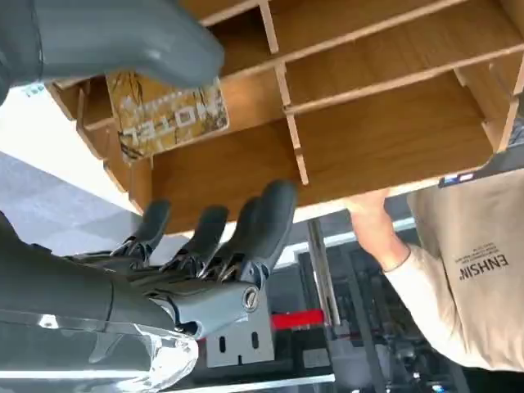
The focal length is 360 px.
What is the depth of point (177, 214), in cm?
22.9
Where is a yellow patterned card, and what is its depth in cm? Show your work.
Position in the image: (169, 116)
Endpoints: (115, 119), (221, 93)
Apparent size = sqrt((221 - 115)**2 + (119 - 93)**2) = 109 px
Real size ~ 5.3 cm
Distance = focal length * real size / apparent size = 360 * 5.3 / 109 = 17.5 cm
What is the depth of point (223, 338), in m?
1.046
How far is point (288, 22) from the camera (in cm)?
15.8
